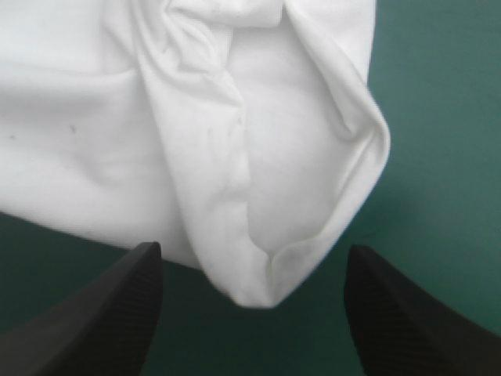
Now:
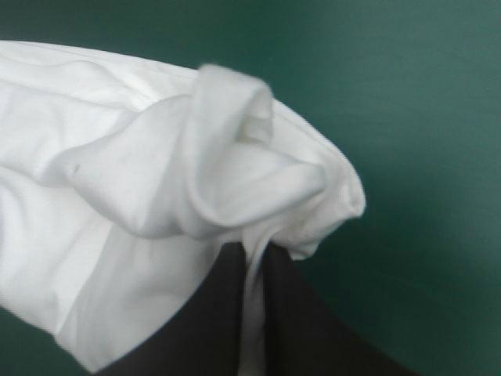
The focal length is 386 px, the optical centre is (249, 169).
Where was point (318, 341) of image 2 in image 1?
on the gripper
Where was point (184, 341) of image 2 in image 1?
on the gripper
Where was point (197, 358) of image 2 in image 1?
on the gripper
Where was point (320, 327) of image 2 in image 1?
on the gripper
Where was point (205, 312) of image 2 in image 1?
on the gripper
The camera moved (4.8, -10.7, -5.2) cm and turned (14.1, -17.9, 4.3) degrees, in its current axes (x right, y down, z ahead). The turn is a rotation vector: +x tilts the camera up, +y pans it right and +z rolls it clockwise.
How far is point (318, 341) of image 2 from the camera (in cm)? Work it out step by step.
In image 1: it moves with the camera, so can't triangulate
Depth ≈ 7.0 cm
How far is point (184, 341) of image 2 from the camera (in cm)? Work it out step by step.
In image 1: it moves with the camera, so can't triangulate
Depth ≈ 6.9 cm
